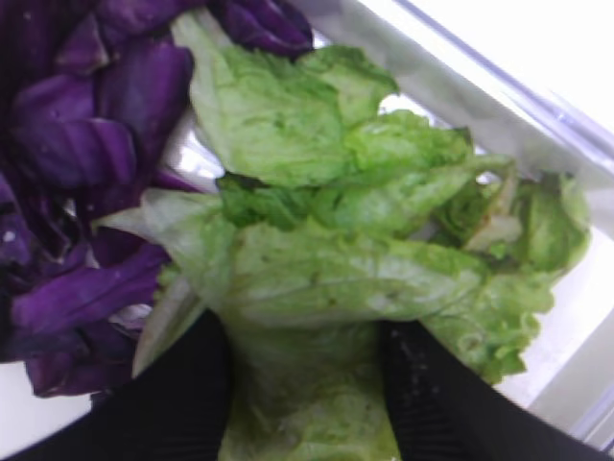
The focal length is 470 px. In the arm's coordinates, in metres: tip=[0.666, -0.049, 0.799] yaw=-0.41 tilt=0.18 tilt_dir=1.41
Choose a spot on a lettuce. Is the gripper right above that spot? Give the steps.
Lettuce: at (317, 270)
Spot straight below the gripper: (309, 345)
Offset right in the picture ≈ 0.002 m
Offset up in the picture ≈ 0.028 m
Picture right, in the arm's axes = (cos(yaw), sin(yaw)) = (cos(-0.41), sin(-0.41)) = (0.917, -0.399)
Picture up, in the arm's axes = (-sin(yaw), cos(yaw)) = (0.399, 0.917)
Move = offset right × picture right + offset up × picture up = 0.002 × (0.917, -0.399) + 0.028 × (0.399, 0.917) = (0.013, 0.025) m
Goal = tip + move = (0.666, -0.049) + (0.013, 0.025) = (0.679, -0.024) m
Distance to move = √(0.013² + 0.025²) = 0.028 m
Lined up (within 0.02 m)? 0.028 ≥ 0.02, so no
